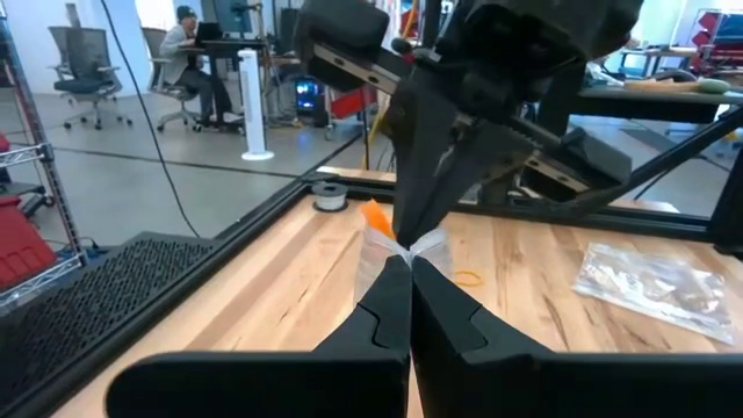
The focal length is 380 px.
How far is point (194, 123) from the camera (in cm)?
443.6
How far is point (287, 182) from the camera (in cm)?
303.9
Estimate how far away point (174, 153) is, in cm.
367.4
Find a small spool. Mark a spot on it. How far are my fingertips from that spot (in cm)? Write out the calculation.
Where the fingertips would meet: at (409, 278), depth ≈ 11.0 cm
Small spool: at (331, 192), depth ≈ 70.6 cm
Forward = object depth - fingertip depth = 70.6 - 11.0 = 59.6 cm
Right of the fingertips ≈ -9.1 cm
Down from the fingertips ≈ -5.7 cm
Distance = √(forward² + right² + down²) = √(59.6² + (-9.1)² + (-5.7)²) = 60.6 cm
